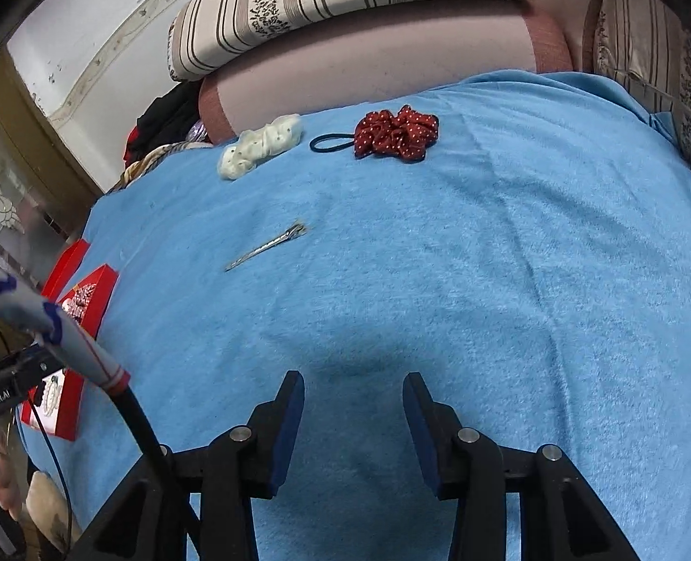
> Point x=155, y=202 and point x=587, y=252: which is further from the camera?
point x=155, y=202
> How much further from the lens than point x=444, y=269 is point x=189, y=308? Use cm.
about 6.1 centimetres
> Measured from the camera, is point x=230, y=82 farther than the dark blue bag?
There isn't a dark blue bag in this view.
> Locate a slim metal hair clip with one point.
x=268, y=246
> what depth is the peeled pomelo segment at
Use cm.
No peeled pomelo segment in view, so I can't say.
